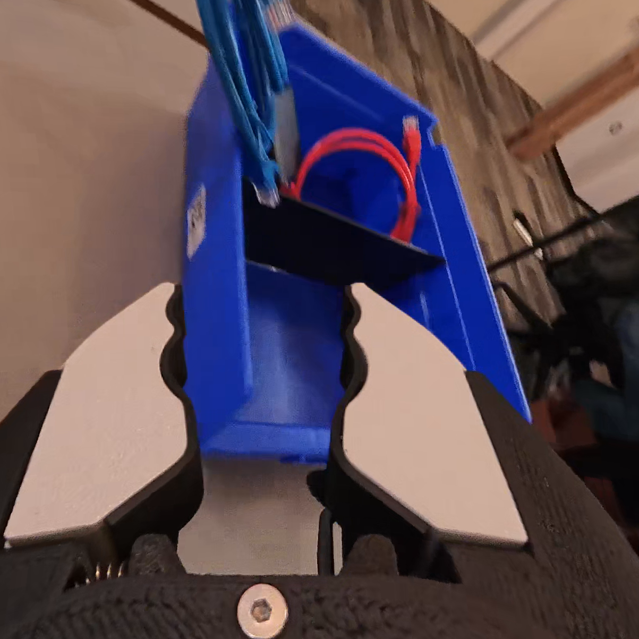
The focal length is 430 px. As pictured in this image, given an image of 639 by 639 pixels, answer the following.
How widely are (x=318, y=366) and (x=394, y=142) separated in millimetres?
227

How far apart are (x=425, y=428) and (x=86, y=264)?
0.232m

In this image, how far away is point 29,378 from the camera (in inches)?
7.91

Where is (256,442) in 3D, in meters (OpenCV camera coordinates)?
(-0.033, 0.062, 0.213)

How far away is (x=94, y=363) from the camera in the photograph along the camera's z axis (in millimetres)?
88

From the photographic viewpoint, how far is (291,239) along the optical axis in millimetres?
304

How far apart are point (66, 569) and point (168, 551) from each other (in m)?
0.014

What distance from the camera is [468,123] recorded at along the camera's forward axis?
306.3 centimetres

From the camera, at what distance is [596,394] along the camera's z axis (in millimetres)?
1628

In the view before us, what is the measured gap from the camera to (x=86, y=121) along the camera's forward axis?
0.915 ft

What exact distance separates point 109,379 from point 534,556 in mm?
79

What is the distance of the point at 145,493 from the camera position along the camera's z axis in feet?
0.211

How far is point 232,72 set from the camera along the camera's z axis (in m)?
0.190

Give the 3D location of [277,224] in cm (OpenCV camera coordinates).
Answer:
(-3.0, -6.4, 28.5)

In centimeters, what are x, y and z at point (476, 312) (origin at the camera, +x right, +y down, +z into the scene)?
(11.3, -0.5, 33.3)

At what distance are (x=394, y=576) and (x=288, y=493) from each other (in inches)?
9.15

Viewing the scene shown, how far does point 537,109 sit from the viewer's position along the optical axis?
453.6 centimetres
